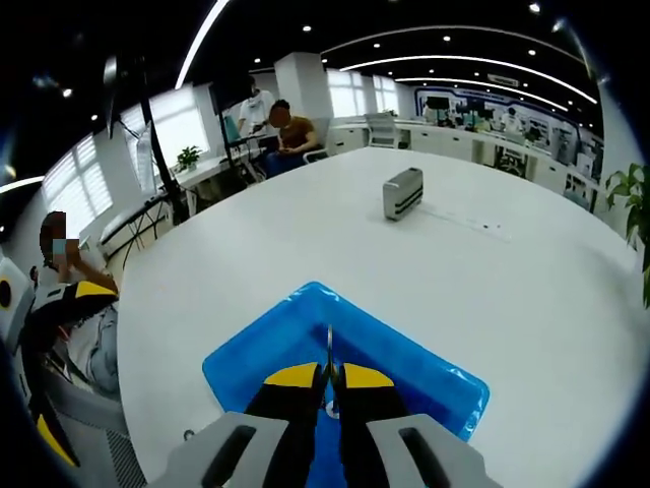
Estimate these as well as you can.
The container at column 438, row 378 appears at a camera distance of 10.8 centimeters.
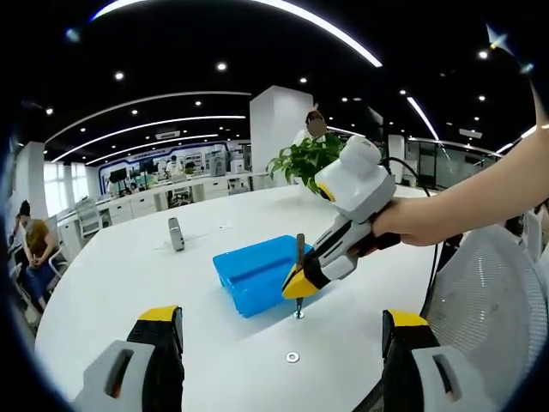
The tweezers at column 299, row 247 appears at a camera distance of 20.7 centimeters.
